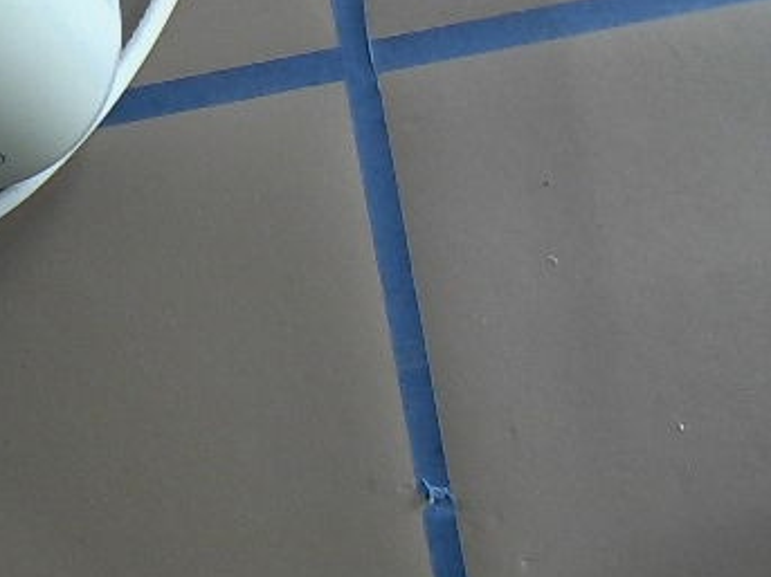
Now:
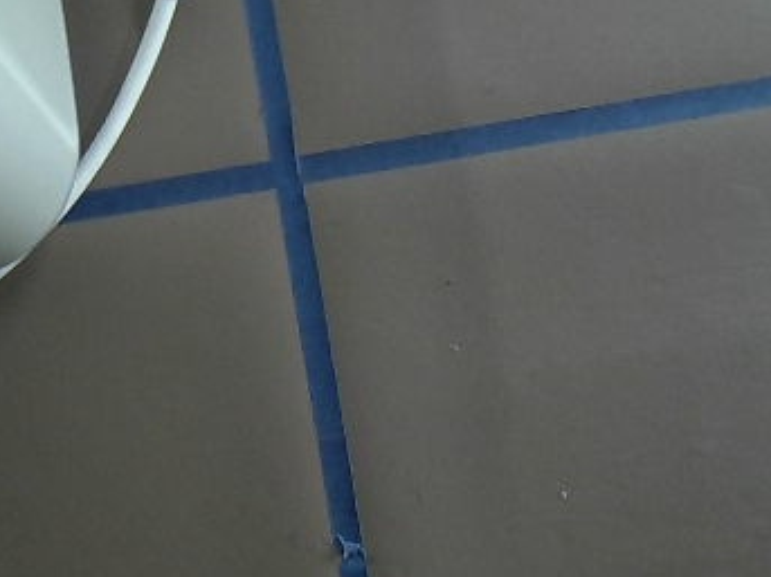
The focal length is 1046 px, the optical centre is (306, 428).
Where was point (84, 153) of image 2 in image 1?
[127, 39]
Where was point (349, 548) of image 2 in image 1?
[435, 494]
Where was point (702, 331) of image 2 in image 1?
out of view
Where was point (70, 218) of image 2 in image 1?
[113, 120]
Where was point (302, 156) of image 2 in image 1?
[375, 39]
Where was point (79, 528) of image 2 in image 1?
[129, 475]
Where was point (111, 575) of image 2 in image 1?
[166, 528]
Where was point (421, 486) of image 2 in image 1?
[517, 419]
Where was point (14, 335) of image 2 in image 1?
[50, 257]
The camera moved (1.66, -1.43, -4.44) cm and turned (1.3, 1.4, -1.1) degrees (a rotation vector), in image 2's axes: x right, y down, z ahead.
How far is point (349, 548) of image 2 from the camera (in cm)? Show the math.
Match in image 1: (435, 494)
Lens distortion: small
Without the rotation = (435, 494) rotated by (-1.3, -1.4, 1.1) degrees = (408, 520)
Parallax in x = 408 - 349 = 59 px
Pixels from centre = 408 - 306 = 102 px
Depth = (focal length * move right - pixels from centre * move ahead) / parallax = (1046 * 1.66 - 102 * (-4.44)) / 59 = (1736.36 - (-452.88)) / 59 = 2189.24 / 59 = 37.1 cm
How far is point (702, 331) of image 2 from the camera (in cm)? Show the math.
Match in image 1: out of view, so can't triangulate
Estimated depth ~ 36.0 cm
